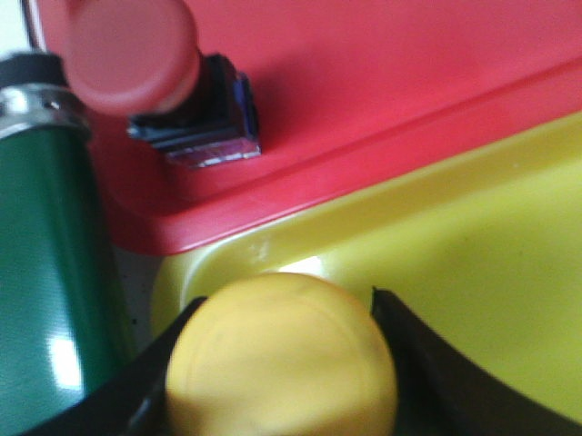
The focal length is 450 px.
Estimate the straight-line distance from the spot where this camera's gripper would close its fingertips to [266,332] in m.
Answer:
0.042

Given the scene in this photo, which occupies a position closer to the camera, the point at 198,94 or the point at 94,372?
the point at 94,372

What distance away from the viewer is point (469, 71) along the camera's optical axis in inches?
7.06

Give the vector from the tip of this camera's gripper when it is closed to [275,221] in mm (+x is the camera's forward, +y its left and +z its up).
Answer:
(39, 7, 27)

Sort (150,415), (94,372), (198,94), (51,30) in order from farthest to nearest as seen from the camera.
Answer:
(51,30), (198,94), (94,372), (150,415)

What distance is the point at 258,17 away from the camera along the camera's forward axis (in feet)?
0.670

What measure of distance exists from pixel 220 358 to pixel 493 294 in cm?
12.7

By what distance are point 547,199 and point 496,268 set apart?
32 millimetres

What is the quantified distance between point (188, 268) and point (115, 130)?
0.197 ft

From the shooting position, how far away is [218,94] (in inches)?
6.08

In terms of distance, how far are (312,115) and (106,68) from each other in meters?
0.089

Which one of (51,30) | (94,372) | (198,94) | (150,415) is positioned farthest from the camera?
(51,30)

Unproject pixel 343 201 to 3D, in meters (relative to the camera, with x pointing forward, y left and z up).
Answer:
(0.153, -0.019, 0.002)

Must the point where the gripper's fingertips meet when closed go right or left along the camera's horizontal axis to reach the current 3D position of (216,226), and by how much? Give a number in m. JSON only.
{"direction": "left", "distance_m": 0.028}

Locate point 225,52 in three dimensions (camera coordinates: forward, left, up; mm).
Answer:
(204, 29, 70)

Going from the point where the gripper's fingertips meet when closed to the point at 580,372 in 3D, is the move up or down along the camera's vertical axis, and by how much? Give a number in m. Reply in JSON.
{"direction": "down", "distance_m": 0.026}

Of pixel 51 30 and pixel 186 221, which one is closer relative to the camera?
pixel 186 221

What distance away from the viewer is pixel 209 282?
0.164 m

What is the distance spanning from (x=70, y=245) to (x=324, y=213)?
79 millimetres

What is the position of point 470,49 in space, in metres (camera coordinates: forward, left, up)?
(0.181, -0.073, 0.064)

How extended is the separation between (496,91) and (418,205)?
0.154 feet

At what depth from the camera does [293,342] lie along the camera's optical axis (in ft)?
0.249

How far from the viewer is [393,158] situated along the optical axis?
15.1cm

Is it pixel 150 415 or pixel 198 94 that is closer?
pixel 150 415

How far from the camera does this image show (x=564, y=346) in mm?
161

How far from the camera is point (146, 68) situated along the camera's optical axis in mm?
120

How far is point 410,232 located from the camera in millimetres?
175
